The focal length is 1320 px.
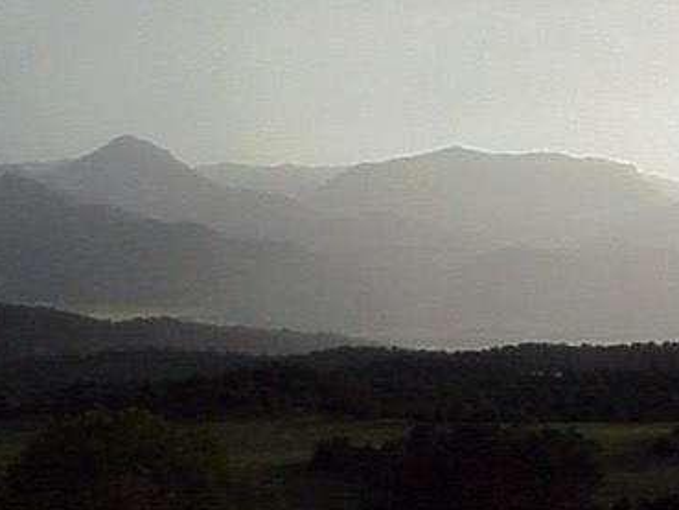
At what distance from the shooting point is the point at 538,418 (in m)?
71.0

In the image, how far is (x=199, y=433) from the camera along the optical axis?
56.1 ft

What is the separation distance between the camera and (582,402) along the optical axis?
75702 mm

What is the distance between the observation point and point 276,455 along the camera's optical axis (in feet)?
229

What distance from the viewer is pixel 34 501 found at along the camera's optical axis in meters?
15.9

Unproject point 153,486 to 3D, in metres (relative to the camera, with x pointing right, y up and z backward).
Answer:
(-2.19, -2.75, -15.72)

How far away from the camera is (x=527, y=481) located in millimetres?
27981

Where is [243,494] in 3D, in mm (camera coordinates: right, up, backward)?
(-1195, -3014, -16608)

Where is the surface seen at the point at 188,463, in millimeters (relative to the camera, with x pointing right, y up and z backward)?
(-1815, -2523, -16045)

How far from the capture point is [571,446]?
97.2 ft

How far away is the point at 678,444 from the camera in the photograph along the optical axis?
56.7m

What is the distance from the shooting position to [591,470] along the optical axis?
28882 mm
